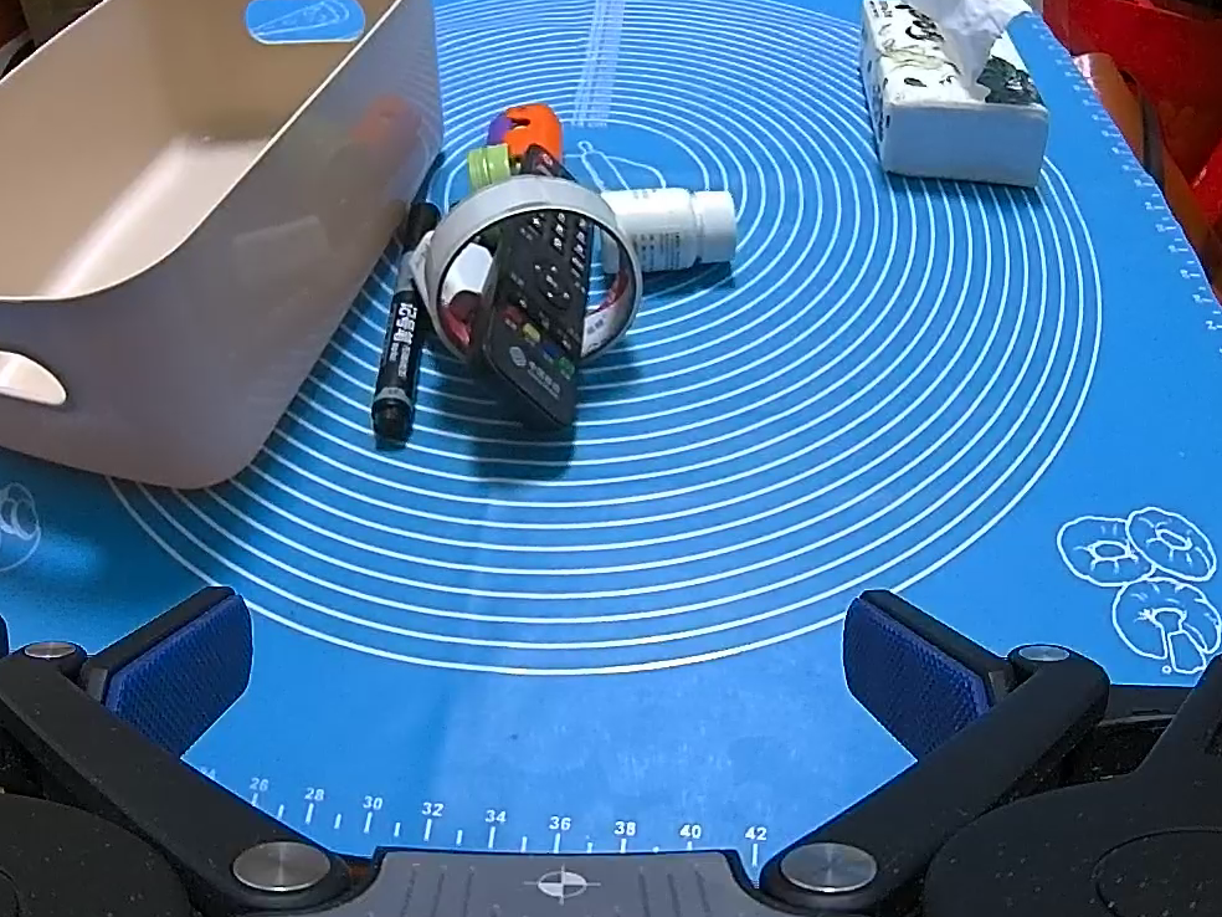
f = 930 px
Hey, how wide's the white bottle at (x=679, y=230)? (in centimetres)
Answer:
5.0
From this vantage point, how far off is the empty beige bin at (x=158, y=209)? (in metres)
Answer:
0.497
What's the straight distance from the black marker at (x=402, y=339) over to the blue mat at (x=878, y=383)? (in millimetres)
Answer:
198
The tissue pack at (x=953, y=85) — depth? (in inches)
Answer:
17.0
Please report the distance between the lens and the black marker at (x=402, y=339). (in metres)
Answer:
0.386
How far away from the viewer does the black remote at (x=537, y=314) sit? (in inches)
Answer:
14.3
